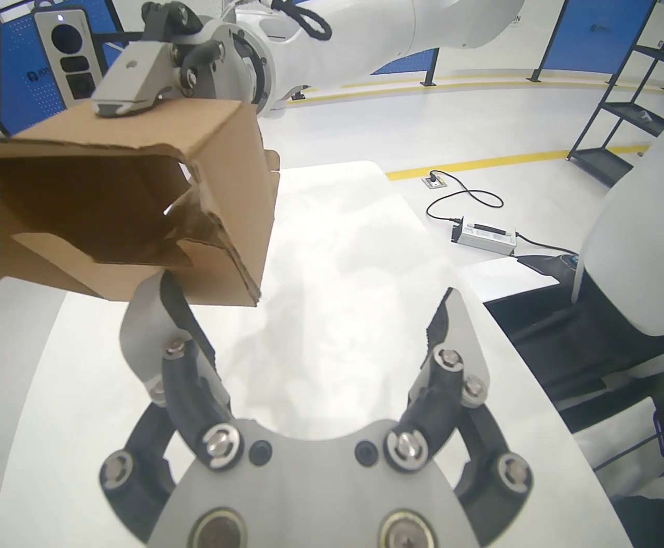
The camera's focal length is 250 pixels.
Q1. What's the depth of the surface at (x=291, y=205) in this frame? Round it.
A1. 19 inches.

Q2. What's the depth of the surface at (x=437, y=67) in this frame? Round it.
A2. 107 inches.

Q3. What's the depth of the surface at (x=219, y=71) in this frame? Round it.
A3. 6 inches.

Q4. What's the depth of the surface at (x=154, y=426) in this frame? Round it.
A4. 3 inches.

Q5. What's the depth of the surface at (x=361, y=94) in this frame? Round it.
A5. 102 inches.

Q6. What's the depth of the surface at (x=504, y=127) in this frame? Round it.
A6. 77 inches.

Q7. distance camera the surface at (x=479, y=430)
Round it.
A7. 3 inches.

Q8. Say how far the surface at (x=361, y=94) is from the surface at (x=154, y=426). Round it.
A8. 128 inches.

